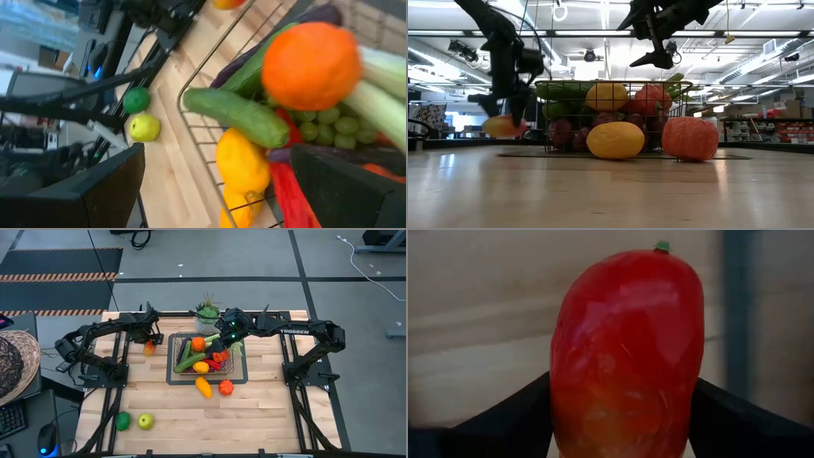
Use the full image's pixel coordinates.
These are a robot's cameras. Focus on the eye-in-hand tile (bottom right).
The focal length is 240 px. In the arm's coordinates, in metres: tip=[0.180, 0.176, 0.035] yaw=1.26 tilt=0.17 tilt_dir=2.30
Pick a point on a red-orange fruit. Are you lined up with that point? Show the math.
Red-orange fruit: at (627, 356)
Where the gripper would land: (620, 385)
Gap right in the image ≈ -0.004 m
Gap up in the image ≈ 0.023 m
Image right, in the arm's axes = (cos(yaw), sin(yaw)) = (cos(1.26), sin(1.26)) = (0.306, 0.952)
Image up, in the arm's axes = (-sin(yaw), cos(yaw)) = (-0.952, 0.306)
Move = gap right × image right + gap up × image up = -0.004 × (0.306, 0.952) + 0.023 × (-0.952, 0.306) = (-0.023, 0.003) m
Goal = tip + move = (0.180, 0.176) + (-0.023, 0.003) = (0.157, 0.179) m
Length of the move = √((-0.023)² + 0.003²) = 0.023 m
Lined up (within 0.02 m)? 0.023 ≥ 0.02, so no
